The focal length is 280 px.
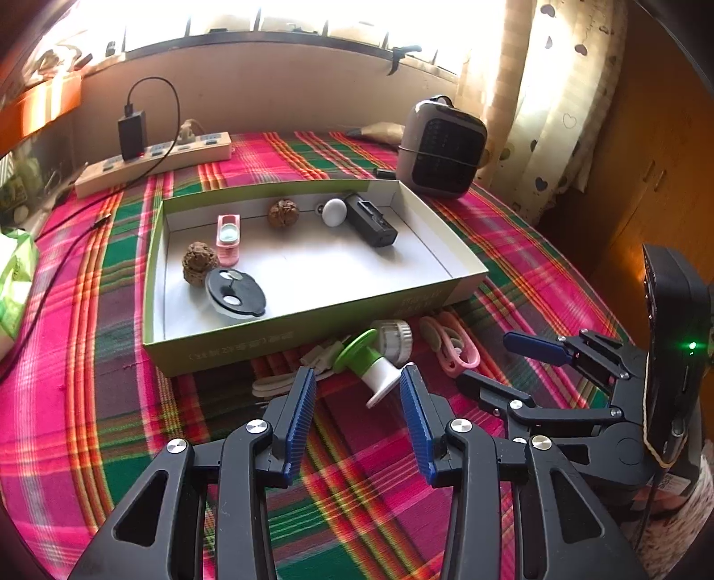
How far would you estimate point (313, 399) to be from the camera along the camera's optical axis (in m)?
0.110

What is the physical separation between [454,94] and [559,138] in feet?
1.228

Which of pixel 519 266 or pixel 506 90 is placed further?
pixel 506 90

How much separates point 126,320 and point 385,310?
179 millimetres

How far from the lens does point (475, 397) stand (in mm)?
155

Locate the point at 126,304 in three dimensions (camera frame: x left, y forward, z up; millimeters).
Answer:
(166, 147, -1)

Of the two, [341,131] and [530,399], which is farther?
[341,131]

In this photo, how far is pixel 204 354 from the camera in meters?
0.125

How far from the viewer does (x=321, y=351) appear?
154 mm

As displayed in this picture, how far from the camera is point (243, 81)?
360 mm

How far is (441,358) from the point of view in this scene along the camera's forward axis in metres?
0.179

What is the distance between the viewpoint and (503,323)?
0.721 feet

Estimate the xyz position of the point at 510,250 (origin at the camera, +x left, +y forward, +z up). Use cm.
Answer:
(-20.0, 31.3, 6.9)

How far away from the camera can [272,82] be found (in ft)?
1.267

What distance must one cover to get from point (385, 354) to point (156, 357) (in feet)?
0.403

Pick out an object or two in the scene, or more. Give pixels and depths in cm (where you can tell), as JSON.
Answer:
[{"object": "dark round lid", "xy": [234, 292], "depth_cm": 15.3}, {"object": "power strip", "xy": [156, 156], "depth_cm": 25.7}, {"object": "pink clip", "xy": [451, 345], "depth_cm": 17.5}, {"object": "ribbed white disc", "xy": [393, 335], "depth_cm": 15.2}, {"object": "white cable", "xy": [277, 383]}, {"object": "open cardboard box", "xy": [312, 328], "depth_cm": 15.0}]

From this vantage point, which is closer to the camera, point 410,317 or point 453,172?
point 410,317

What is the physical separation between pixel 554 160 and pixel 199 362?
986 mm
